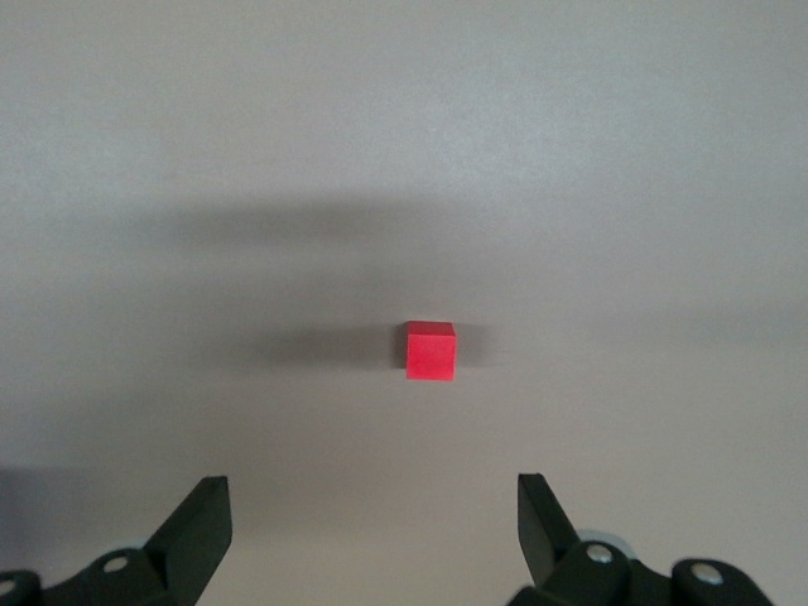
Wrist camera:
> check: width of the red cube < 24 mm?
No
> Range to the red cube? In mm, please.
355 mm
